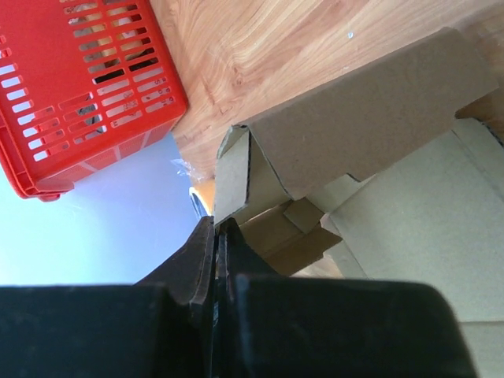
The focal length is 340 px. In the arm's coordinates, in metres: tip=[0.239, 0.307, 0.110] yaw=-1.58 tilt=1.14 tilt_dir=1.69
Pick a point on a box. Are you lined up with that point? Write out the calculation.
Box: pixel (346, 129)
Going straight down, the gripper lands at: (381, 153)
Error right in the picture ~ 0.016 m (measured in the arm's xy plane; from this camera angle, the point appears left of the landing spot)
Error up in the picture ~ 0.059 m
Picture right, in the arm's axes = (cos(yaw), sin(yaw)) = (cos(-1.58), sin(-1.58)) = (-0.009, -1.000)
Picture up, in the arm's axes = (-sin(yaw), cos(yaw)) = (1.000, -0.009)
Move = error right * picture right + error up * picture up = 0.016 * (-0.009, -1.000) + 0.059 * (1.000, -0.009) = (0.059, -0.017) m
Goal = tip + move = (0.239, 0.307) + (0.059, -0.017) = (0.298, 0.290) m
Distance to move = sqrt(0.059**2 + (-0.017)**2) = 0.061 m
Lined up (within 0.02 m)? 0.061 >= 0.02, so no
